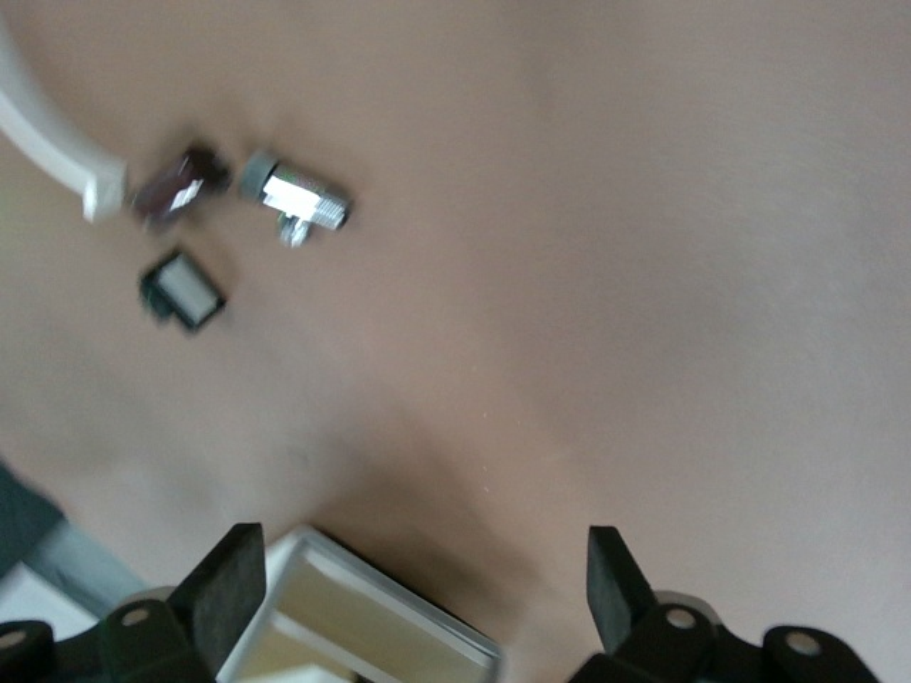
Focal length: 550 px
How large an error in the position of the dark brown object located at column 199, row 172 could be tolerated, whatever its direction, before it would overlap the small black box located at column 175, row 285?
Roughly 40 mm
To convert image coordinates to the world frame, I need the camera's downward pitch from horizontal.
Roughly 48°
